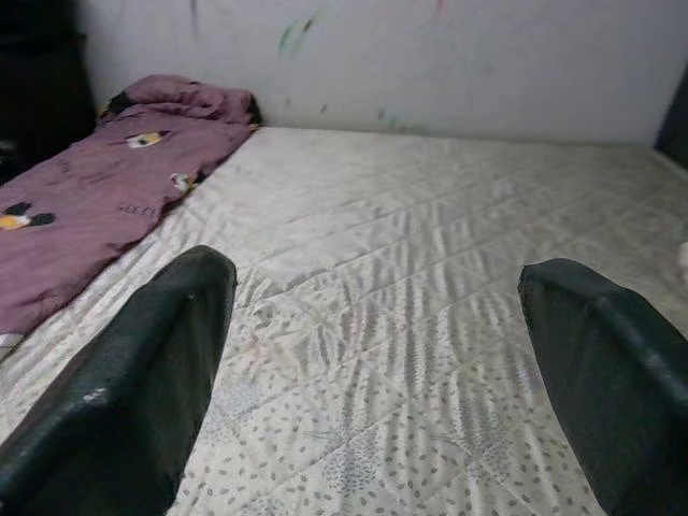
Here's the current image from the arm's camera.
Let me know the depth of the surface at x=127, y=202. Round it.
~37 inches
Measured from the camera, is the surface at x=361, y=249 farther than the surface at x=196, y=414? Yes or no?
yes
Identify the one closer to the camera: the surface at x=515, y=198 or the surface at x=482, y=286.
the surface at x=482, y=286
Which is farther away in this picture, the surface at x=133, y=269 or the surface at x=271, y=490?
the surface at x=133, y=269
